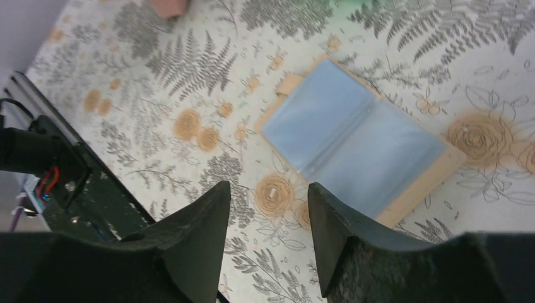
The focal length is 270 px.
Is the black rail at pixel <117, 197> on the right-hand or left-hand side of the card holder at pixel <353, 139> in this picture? left
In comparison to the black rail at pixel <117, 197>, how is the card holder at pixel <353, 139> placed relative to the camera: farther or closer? closer
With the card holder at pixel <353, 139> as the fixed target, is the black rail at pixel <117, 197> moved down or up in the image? up
